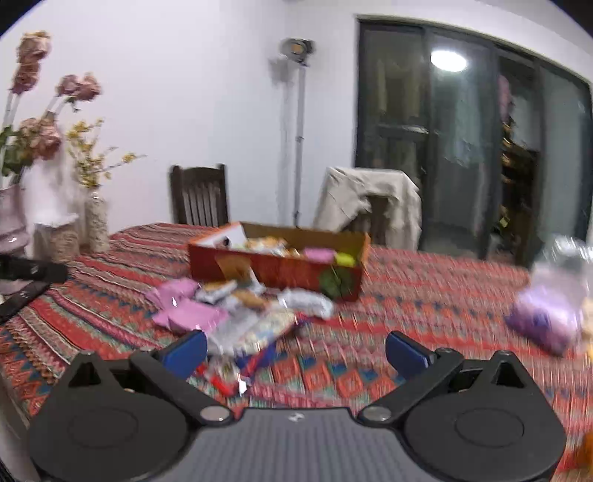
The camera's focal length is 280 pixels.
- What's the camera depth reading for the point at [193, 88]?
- 1.00 m
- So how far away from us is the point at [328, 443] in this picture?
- 0.05 m
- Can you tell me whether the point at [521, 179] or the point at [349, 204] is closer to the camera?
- the point at [349, 204]
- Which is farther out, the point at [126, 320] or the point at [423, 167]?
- the point at [423, 167]
